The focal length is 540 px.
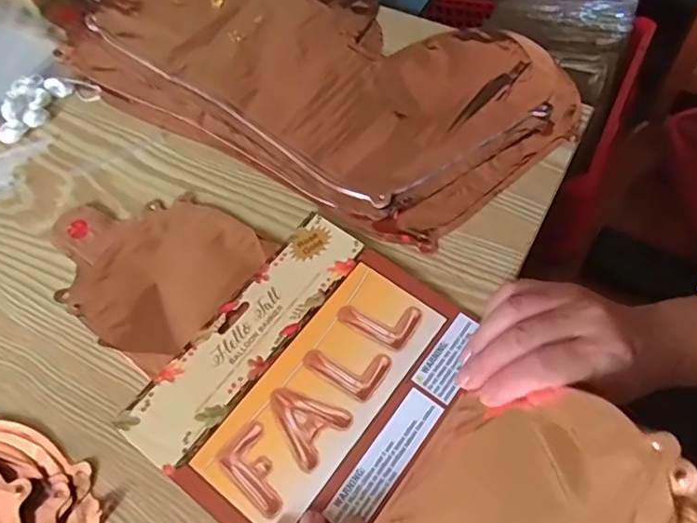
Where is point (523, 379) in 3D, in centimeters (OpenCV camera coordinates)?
(9.6, 6.5, 29.2)

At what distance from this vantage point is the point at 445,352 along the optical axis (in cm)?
34.6

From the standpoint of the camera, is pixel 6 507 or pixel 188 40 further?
pixel 188 40

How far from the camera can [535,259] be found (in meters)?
0.804

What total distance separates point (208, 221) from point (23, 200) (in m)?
0.160

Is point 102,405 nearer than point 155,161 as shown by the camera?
Yes

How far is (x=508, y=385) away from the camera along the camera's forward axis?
0.298 metres

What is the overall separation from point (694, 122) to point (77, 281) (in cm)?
86.0

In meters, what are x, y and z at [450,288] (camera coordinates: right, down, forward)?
(0.071, 0.019, 0.370)

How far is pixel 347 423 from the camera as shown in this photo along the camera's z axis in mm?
333

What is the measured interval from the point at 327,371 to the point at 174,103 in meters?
0.283

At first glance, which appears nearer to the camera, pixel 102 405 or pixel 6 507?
pixel 6 507

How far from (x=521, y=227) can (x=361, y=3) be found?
0.921ft

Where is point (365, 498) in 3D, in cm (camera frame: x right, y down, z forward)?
(1.0, 13.7, 31.2)

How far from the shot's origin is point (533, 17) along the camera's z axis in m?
0.804

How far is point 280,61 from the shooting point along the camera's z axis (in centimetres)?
48.7

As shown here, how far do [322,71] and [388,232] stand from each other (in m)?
0.174

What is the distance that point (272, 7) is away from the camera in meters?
0.523

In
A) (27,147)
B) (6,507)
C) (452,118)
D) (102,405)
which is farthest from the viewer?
(27,147)

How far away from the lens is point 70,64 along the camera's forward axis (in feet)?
1.692

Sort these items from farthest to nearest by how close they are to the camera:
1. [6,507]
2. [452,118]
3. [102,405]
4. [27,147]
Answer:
1. [27,147]
2. [452,118]
3. [102,405]
4. [6,507]

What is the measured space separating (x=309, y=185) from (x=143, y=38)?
0.792 feet

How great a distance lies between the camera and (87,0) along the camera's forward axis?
0.552m
